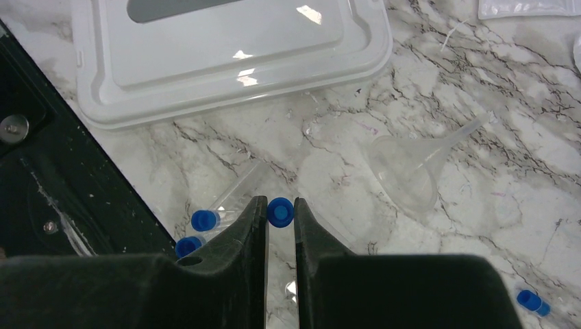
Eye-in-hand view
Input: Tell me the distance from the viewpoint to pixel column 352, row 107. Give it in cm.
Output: 26.2 cm
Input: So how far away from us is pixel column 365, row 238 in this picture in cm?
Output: 24.7 cm
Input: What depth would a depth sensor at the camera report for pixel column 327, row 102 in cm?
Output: 26.5 cm
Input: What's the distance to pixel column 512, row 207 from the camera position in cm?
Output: 24.0 cm
